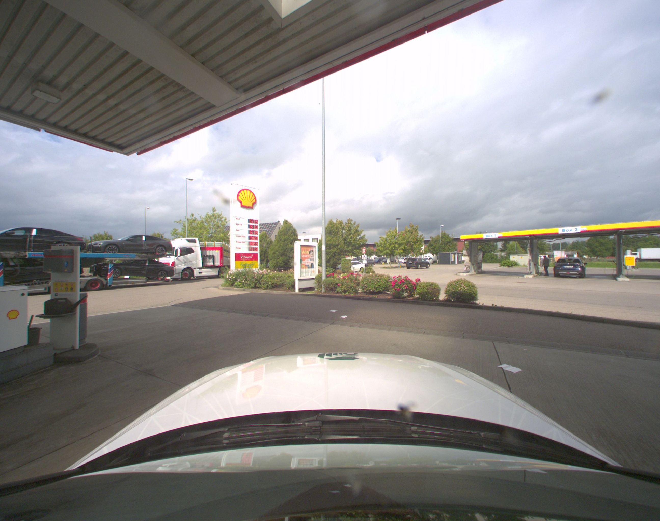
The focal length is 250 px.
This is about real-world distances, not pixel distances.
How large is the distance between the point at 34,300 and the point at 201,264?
70.5 feet

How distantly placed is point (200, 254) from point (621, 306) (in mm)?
27046

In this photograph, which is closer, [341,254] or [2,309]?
[2,309]

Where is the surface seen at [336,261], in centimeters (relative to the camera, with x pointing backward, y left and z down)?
(-2679, -21, 23)

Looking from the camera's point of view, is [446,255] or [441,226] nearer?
[446,255]

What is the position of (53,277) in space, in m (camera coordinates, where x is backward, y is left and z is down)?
(-4.22, 4.80, 0.32)

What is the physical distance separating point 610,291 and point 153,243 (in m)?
27.2

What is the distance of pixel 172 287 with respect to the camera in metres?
17.3

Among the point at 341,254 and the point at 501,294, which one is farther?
the point at 341,254

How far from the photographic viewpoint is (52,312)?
396cm

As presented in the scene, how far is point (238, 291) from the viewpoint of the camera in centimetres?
1389

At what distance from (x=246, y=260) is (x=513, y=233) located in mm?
21105

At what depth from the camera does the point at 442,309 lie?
763cm

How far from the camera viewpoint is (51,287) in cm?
412

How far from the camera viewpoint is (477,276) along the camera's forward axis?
2147cm

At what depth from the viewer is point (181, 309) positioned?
8.99 meters

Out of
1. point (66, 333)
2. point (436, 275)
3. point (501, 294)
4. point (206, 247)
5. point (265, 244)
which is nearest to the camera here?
point (66, 333)

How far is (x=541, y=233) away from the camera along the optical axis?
18.8m

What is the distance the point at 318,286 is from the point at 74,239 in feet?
48.2

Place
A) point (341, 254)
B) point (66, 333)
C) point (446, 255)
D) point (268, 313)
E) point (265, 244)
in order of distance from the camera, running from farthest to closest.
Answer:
point (446, 255) → point (265, 244) → point (341, 254) → point (268, 313) → point (66, 333)

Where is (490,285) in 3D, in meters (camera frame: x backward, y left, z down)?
(-14.81, -9.35, 1.58)

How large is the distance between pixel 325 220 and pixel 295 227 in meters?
22.8

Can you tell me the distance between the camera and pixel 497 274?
2363cm
